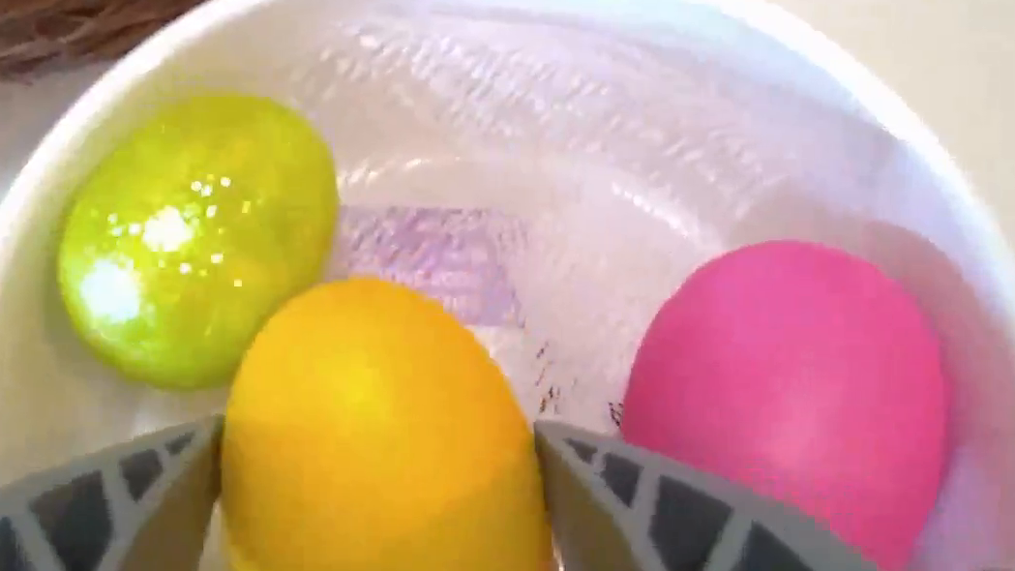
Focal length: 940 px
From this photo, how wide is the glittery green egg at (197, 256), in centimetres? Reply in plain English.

About 4.3 centimeters across.

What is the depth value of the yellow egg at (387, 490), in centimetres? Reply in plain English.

About 10.5 centimeters.

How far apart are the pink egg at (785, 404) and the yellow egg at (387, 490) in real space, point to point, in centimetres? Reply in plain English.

Just about 4.8 centimeters.

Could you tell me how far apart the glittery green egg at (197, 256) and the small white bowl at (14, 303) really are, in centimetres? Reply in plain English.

2.5 centimeters

